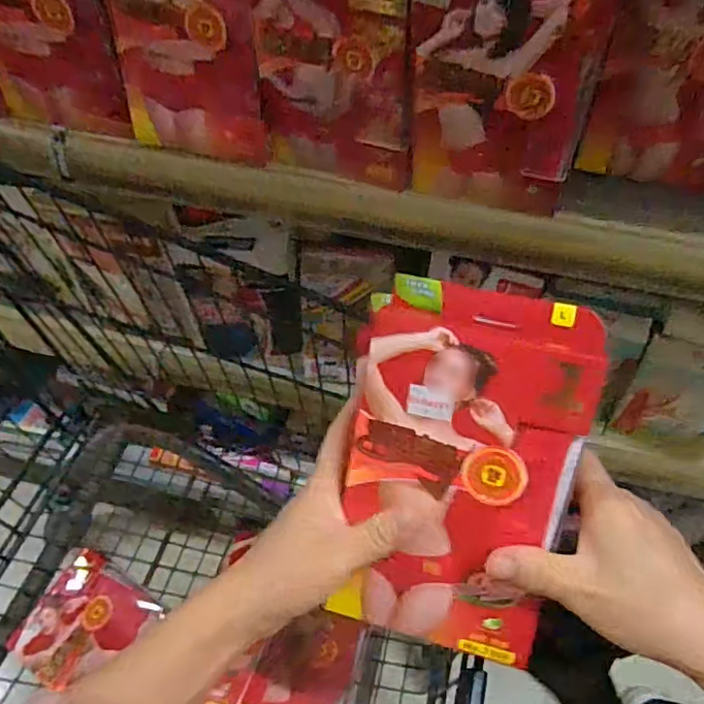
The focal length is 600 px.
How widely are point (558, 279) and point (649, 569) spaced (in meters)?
0.389

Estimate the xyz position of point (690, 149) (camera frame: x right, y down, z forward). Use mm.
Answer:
(271, -162, 464)

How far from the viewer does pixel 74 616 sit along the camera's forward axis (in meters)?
0.629

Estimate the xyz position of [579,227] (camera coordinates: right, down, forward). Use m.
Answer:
(0.227, -0.123, 0.583)

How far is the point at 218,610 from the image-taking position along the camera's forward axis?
0.301m

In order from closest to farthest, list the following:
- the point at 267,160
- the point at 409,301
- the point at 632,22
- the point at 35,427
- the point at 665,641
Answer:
the point at 665,641 < the point at 409,301 < the point at 632,22 < the point at 267,160 < the point at 35,427

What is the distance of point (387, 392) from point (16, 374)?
0.559 metres

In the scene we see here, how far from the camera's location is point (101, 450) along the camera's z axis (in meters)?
0.804

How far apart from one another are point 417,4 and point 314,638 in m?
0.544

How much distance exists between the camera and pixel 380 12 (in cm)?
39.8

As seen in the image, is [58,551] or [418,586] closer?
[418,586]

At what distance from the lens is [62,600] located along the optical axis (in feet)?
2.099

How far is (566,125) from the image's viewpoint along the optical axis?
0.411 metres

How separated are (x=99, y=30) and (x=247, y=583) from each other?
0.429 metres

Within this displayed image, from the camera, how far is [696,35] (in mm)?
421

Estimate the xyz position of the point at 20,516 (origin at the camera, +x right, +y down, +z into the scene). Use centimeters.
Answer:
(-37.8, 19.1, 72.8)

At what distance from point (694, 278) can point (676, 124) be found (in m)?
0.157

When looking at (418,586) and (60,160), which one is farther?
(60,160)

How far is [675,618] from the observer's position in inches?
10.15

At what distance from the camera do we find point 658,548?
0.903ft

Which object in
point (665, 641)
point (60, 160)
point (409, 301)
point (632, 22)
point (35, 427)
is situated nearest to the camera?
point (665, 641)

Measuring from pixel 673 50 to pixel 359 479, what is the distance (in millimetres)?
389

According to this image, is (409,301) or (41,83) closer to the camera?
(409,301)
